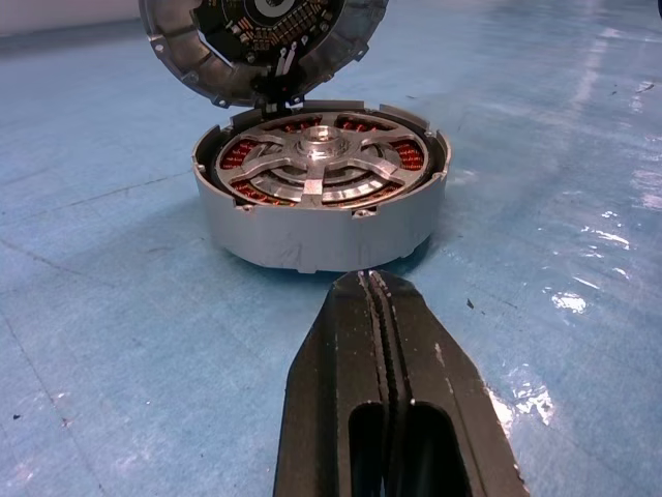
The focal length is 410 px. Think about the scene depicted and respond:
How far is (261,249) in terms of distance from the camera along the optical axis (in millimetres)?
132

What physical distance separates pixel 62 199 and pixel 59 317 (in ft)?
0.270

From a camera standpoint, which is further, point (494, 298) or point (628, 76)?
point (628, 76)

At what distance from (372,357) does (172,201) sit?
0.484 feet

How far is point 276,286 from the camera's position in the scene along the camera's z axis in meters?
0.141

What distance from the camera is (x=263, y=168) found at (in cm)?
15.0

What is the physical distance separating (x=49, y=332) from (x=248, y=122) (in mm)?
111

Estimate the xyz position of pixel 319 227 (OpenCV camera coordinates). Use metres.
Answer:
(-0.003, -0.007, 0.125)

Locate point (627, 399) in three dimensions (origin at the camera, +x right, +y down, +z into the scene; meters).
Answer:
(0.078, 0.039, 0.105)

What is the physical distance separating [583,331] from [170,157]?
0.205 metres

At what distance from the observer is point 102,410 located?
105 millimetres

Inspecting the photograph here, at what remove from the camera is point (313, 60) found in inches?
7.02

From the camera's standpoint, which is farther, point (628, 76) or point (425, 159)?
point (628, 76)

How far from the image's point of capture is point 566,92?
29.5 centimetres

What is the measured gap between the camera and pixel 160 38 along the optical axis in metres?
0.137

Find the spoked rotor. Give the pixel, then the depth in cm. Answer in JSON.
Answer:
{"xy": [316, 166], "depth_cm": 15.0}

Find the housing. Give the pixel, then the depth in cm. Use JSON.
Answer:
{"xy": [320, 232], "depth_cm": 12.6}

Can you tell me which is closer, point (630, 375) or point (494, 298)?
point (630, 375)

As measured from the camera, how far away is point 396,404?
0.061 metres
